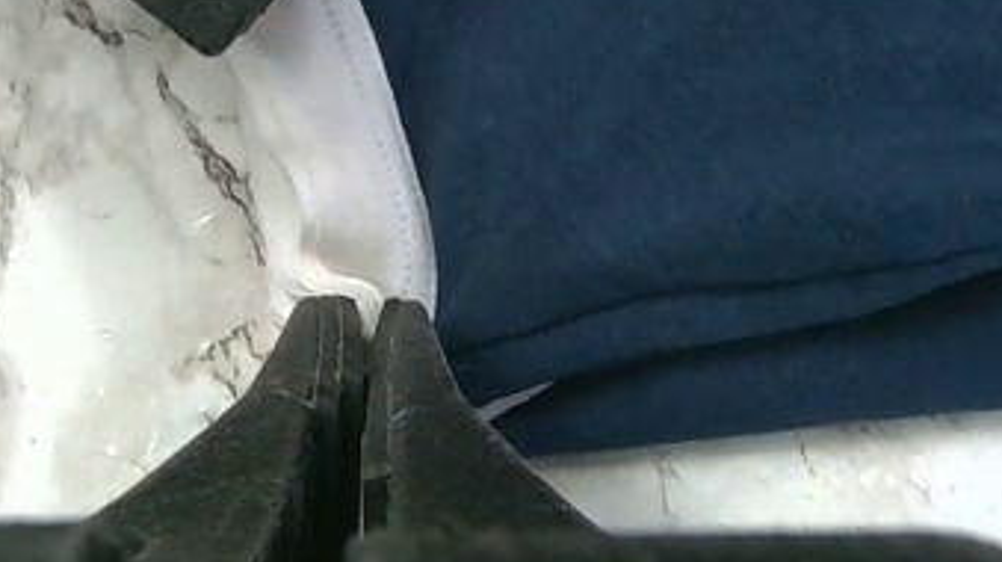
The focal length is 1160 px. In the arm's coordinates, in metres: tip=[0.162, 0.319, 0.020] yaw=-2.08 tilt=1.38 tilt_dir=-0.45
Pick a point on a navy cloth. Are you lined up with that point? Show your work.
Navy cloth: pixel (808, 66)
Going straight down, the gripper lands at: (401, 359)
Gap right in the image ≈ 0.058 m
Gap up in the image ≈ 0.025 m
Image right, in the arm's axes = (cos(yaw), sin(yaw)) = (cos(-2.08), sin(-2.08)) = (-0.487, -0.873)
Image up, in the arm's axes = (-sin(yaw), cos(yaw)) = (0.873, -0.487)
Move = gap right × image right + gap up × image up = 0.058 × (-0.487, -0.873) + 0.025 × (0.873, -0.487) = (-0.006, -0.063) m
Target = tip + move = (0.162, 0.319) + (-0.006, -0.063) = (0.156, 0.256) m
Length of the move = √((-0.006)² + (-0.063)²) = 0.063 m
Lined up (within 0.02 m)? 0.063 ≥ 0.02, so no
